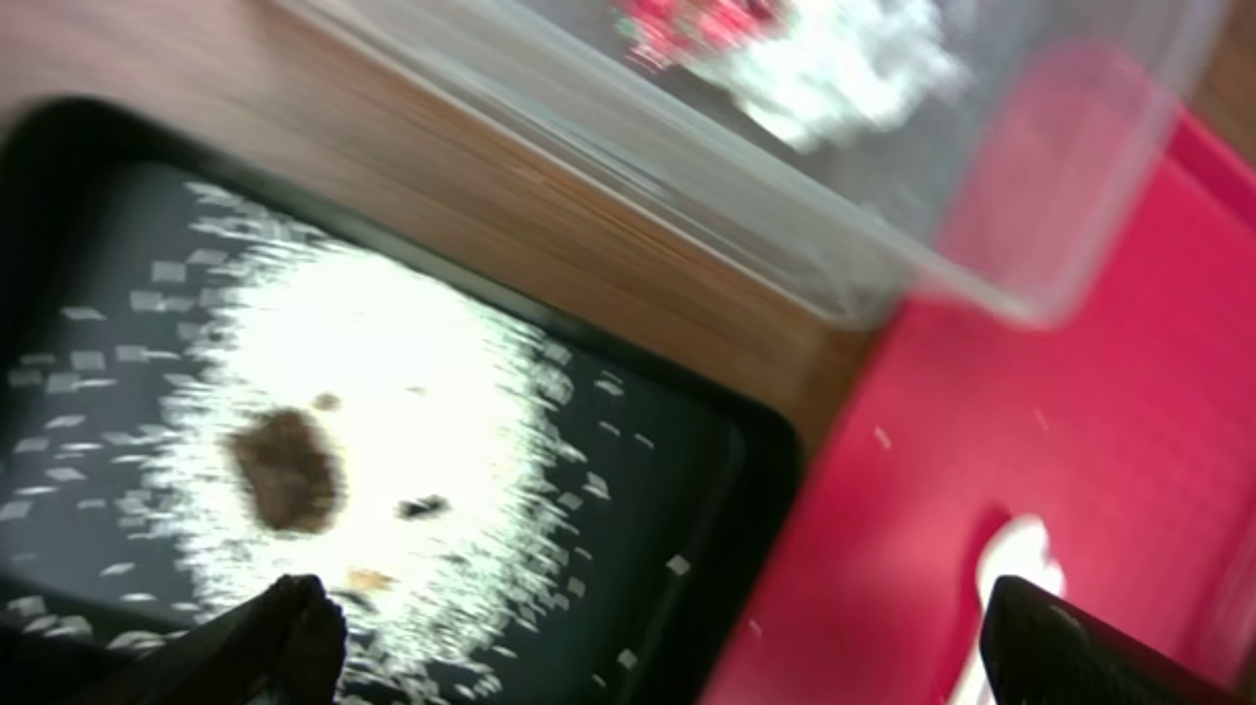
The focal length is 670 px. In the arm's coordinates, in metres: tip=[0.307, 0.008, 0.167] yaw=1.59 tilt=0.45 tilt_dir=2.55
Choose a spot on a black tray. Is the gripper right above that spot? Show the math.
Black tray: at (98, 209)
Where the gripper would land: (541, 420)
Gap right in the image ~ -0.143 m
Gap up in the image ~ 0.074 m
Image right, in the arm's axes = (cos(yaw), sin(yaw)) = (cos(1.59), sin(1.59)) = (-0.019, 1.000)
Image up, in the arm's axes = (-sin(yaw), cos(yaw)) = (-1.000, -0.019)
Move = gap right * image right + gap up * image up = -0.143 * (-0.019, 1.000) + 0.074 * (-1.000, -0.019) = (-0.071, -0.144) m
Target = tip + move = (0.307, 0.008) + (-0.071, -0.144) = (0.236, -0.136) m
Length of the move = sqrt((-0.071)**2 + (-0.144)**2) = 0.161 m
Lined up (within 0.02 m)? 0.161 >= 0.02, so no
